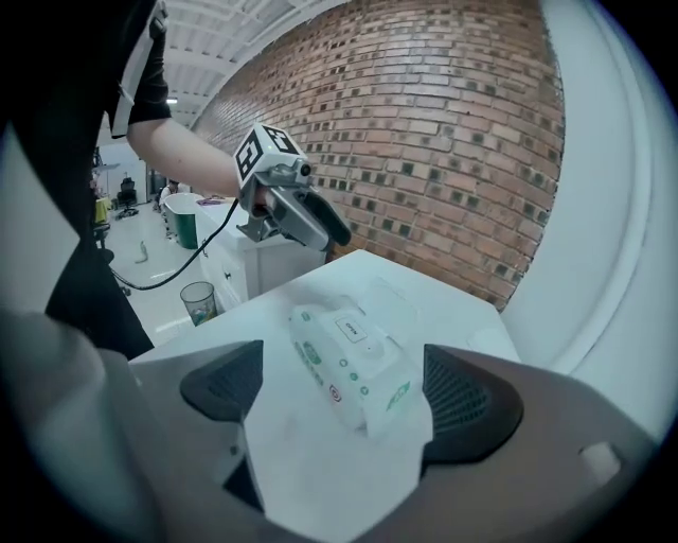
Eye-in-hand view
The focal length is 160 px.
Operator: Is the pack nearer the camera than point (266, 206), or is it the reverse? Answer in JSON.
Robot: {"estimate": "pack"}
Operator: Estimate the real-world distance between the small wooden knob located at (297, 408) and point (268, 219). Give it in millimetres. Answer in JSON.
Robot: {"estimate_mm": null}
